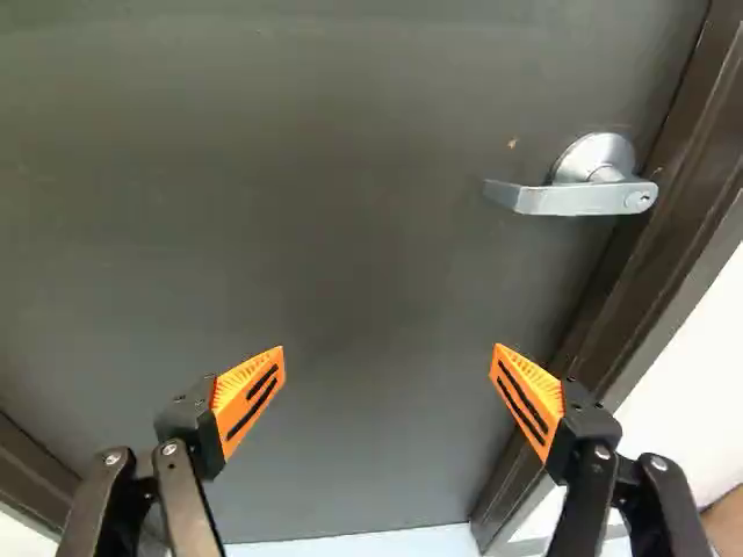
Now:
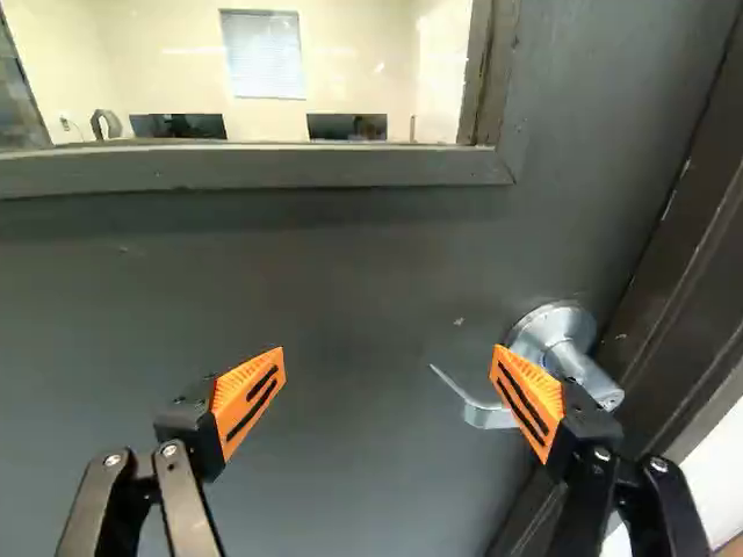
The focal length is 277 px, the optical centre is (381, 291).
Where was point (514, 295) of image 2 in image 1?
[563, 119]
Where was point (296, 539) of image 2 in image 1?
[344, 388]
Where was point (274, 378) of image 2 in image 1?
on the gripper
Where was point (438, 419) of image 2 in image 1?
[480, 262]
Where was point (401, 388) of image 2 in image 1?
[452, 218]
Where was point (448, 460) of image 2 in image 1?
[484, 315]
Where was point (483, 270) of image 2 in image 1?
[537, 87]
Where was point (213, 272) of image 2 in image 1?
[317, 64]
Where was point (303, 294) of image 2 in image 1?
[384, 96]
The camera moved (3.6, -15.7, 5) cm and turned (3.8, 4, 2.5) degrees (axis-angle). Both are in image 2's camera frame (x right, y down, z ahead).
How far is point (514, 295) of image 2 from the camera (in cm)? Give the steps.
In image 1: (563, 119)
Lens distortion: small
Corrected for the turn = (563, 119) rotated by (-3.8, -4, -2.5) degrees = (524, 143)
Shift in y = 143 − 295 = -152 px
Pixels from centre = 143 − 291 = -148 px
Depth = (focal length × move down − pixels from centre × move ahead) / shift = (277 × (-15.7) − (-148) × 5) / (-152) = (-4348.9 − (-740)) / (-152) = -3608.9 / (-152) = 23.7 cm
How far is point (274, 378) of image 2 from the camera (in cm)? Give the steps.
In image 1: it moves with the camera, so can't triangulate
Depth by eye ≈ 17.3 cm
